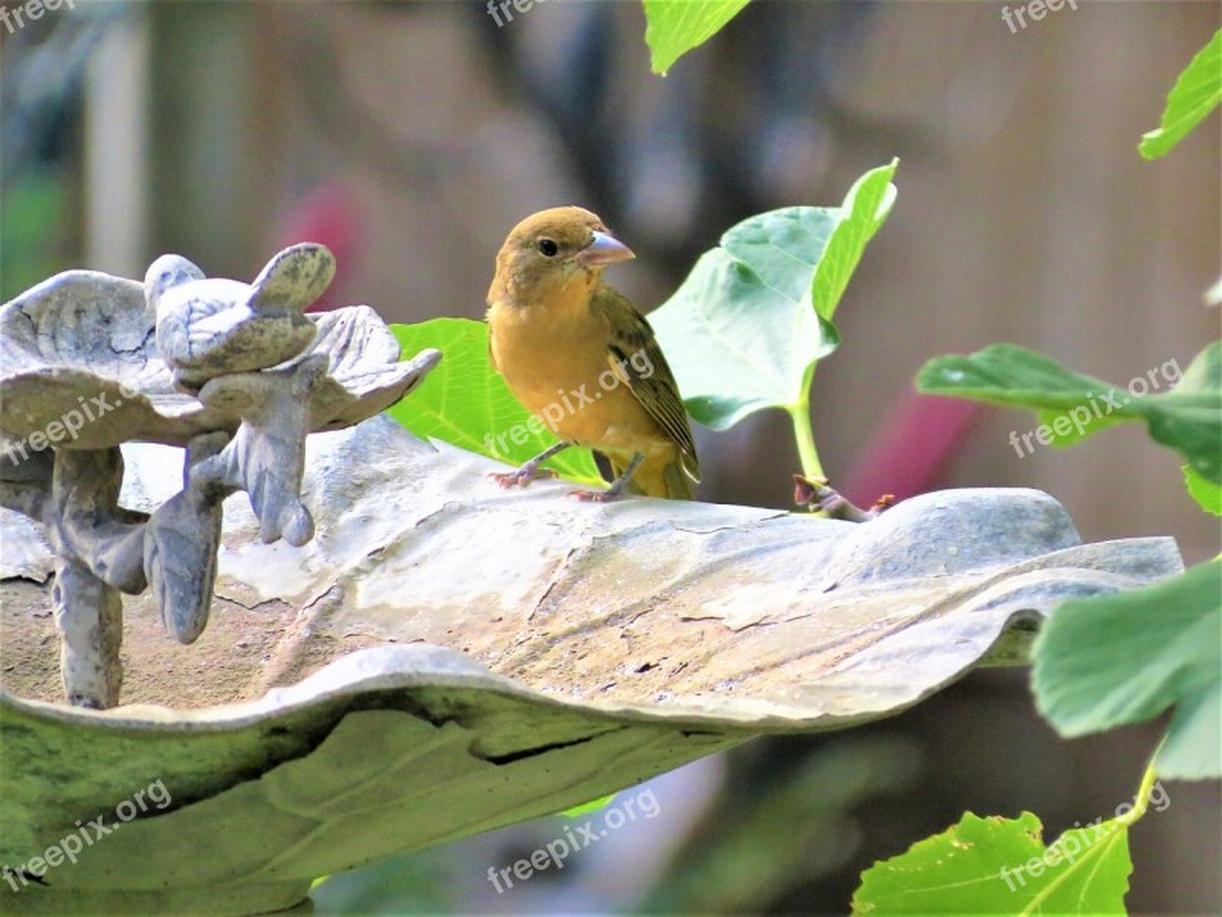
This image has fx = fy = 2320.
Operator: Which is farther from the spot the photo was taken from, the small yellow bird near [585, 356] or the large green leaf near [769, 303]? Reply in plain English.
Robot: From the camera's viewpoint, the farther of the small yellow bird near [585, 356] and the large green leaf near [769, 303] is the small yellow bird.
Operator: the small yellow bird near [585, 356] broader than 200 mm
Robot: No
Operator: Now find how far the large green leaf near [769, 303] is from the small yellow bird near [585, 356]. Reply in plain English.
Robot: From the small yellow bird near [585, 356] to the large green leaf near [769, 303] it is 260 mm.
